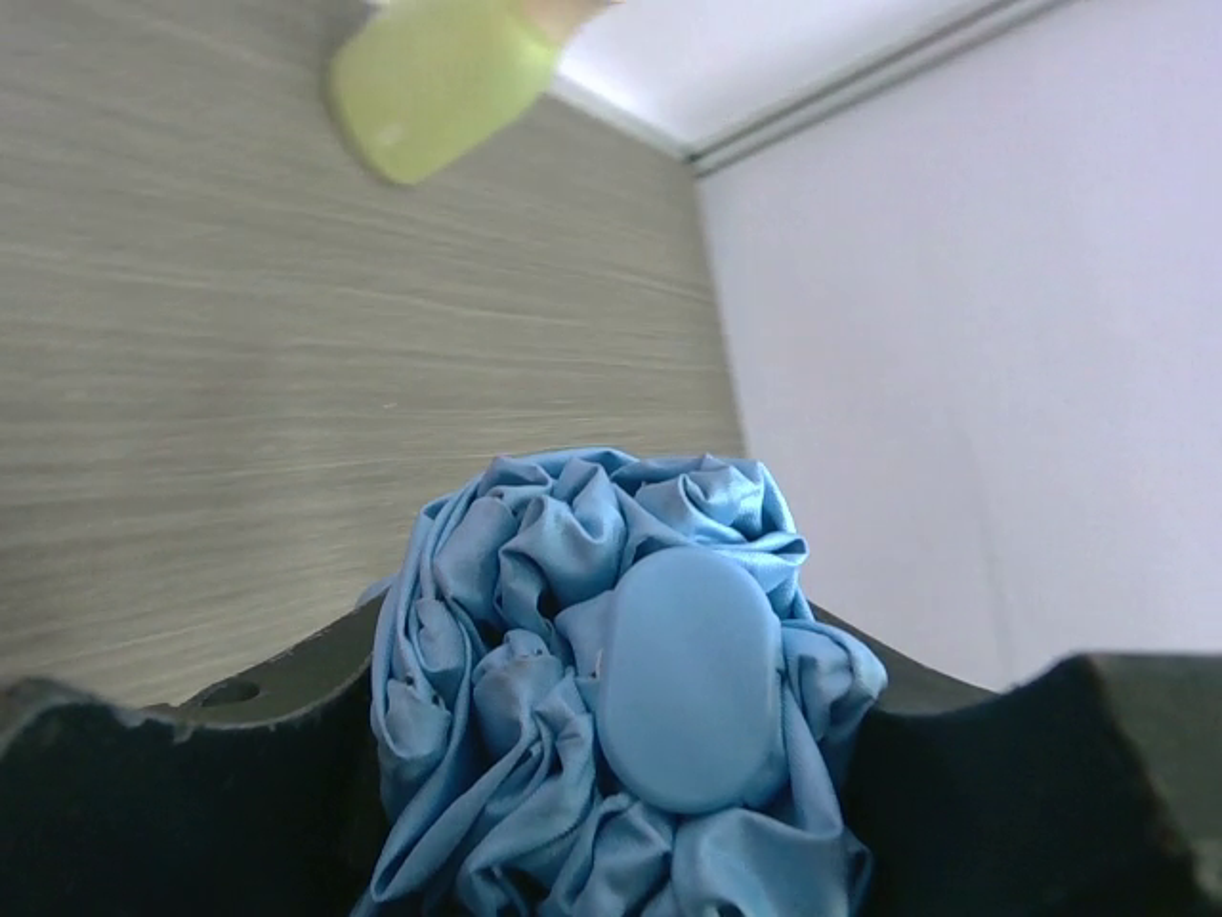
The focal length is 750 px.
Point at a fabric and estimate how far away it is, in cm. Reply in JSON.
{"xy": [510, 816], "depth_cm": 7.5}
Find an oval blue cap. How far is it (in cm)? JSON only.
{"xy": [690, 692], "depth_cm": 7.8}
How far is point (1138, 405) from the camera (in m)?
0.589
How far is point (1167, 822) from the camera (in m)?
0.032
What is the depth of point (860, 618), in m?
0.728
